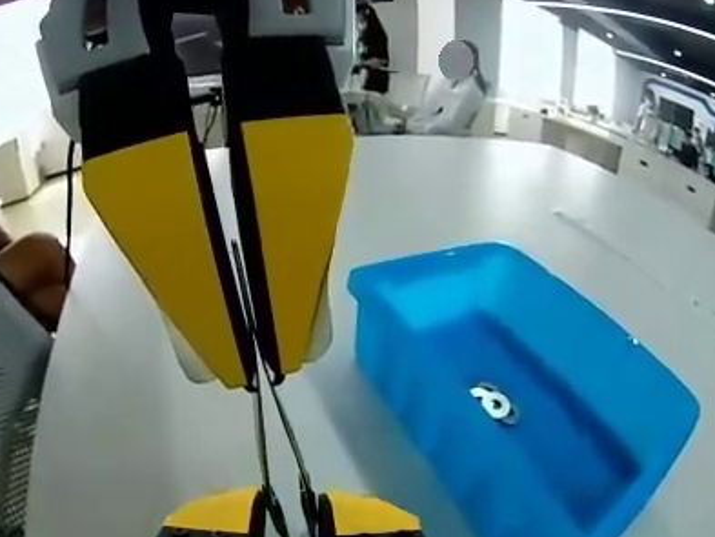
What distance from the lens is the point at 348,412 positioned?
181mm

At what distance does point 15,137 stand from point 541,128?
15.091 feet

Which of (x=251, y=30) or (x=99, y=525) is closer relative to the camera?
(x=251, y=30)

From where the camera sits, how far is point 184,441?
0.154 meters

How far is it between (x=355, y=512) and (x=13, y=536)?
17.6 cm

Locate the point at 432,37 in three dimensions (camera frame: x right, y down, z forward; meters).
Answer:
(0.914, -2.571, 3.680)

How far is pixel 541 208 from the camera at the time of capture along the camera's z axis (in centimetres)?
49.4

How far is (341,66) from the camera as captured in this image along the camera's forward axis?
0.078 m

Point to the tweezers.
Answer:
(261, 455)

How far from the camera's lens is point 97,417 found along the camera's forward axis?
0.156m

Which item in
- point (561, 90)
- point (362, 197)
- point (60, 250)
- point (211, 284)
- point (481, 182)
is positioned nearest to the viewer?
point (211, 284)

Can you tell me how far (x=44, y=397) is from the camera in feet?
0.522

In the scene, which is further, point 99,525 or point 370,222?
point 370,222

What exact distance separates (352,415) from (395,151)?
596 millimetres

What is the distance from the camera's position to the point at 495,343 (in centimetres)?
23.3

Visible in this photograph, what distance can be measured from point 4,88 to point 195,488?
178.91 inches

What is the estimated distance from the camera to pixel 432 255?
0.219m

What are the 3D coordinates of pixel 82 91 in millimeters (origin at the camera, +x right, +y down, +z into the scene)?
(-51, -37, 56)
